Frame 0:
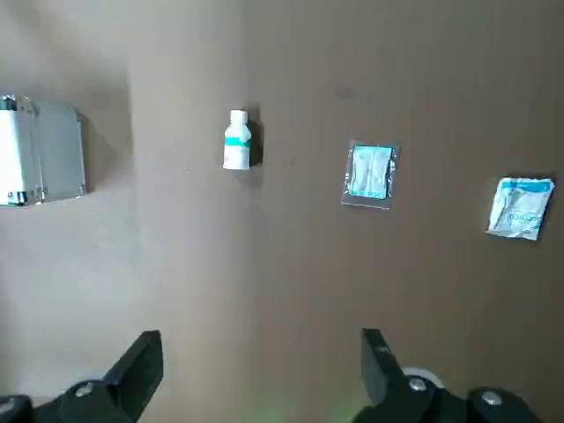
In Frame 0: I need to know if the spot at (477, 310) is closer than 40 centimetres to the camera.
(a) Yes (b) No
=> b
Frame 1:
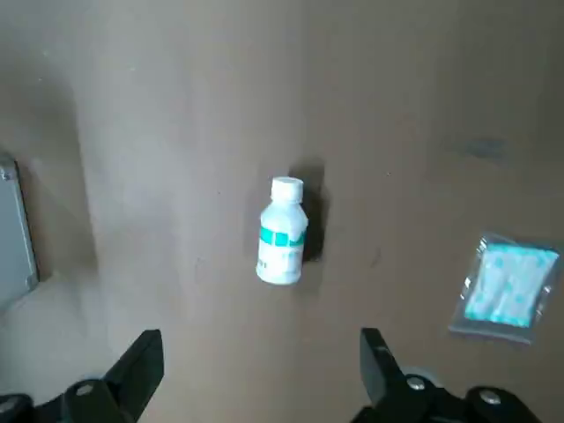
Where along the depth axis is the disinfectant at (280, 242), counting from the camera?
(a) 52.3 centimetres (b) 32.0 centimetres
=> b
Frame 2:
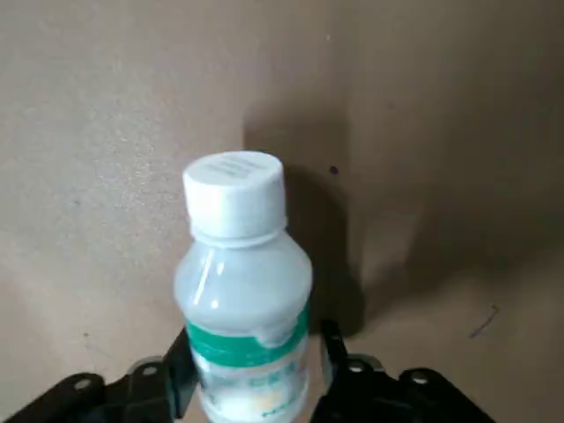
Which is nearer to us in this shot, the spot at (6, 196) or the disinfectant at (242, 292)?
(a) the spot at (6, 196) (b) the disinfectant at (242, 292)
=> b
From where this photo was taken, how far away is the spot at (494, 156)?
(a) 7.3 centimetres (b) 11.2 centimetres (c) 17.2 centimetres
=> b
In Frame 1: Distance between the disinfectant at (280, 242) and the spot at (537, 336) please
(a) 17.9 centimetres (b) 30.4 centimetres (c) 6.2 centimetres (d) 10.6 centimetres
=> b
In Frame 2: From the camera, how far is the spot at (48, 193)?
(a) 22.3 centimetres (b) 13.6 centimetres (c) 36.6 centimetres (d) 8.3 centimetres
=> b
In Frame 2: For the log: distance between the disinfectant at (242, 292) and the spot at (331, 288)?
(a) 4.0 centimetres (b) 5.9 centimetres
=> b
